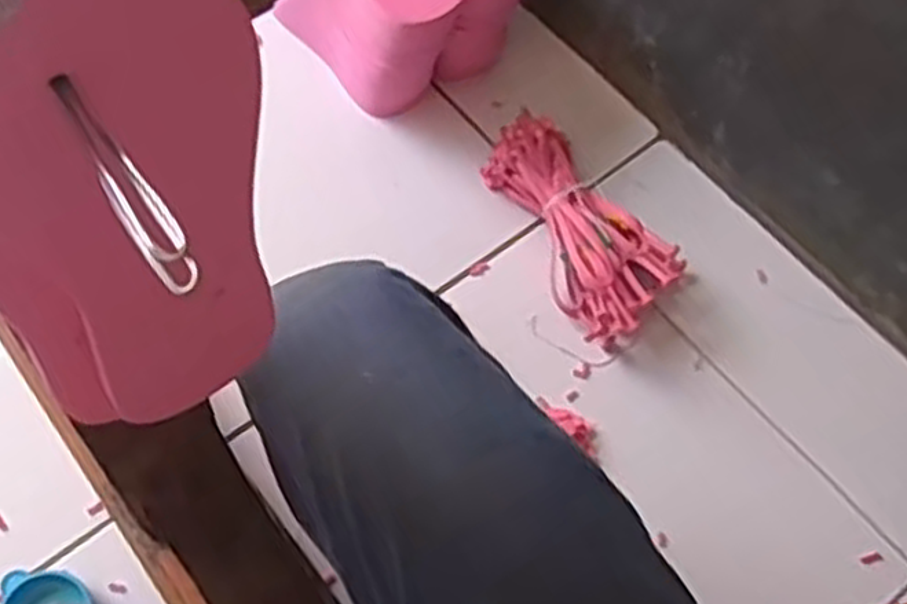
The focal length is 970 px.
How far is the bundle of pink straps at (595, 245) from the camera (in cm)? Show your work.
Edges: (492, 151), (650, 306)
Physical span ≈ 19.6 cm
Span in pixels = √((650 − 492)² + (306 − 151)²) = 221 px
Depth = focal length × physical span / span in pixels = 970 × 19.6 / 221 = 86.0 cm
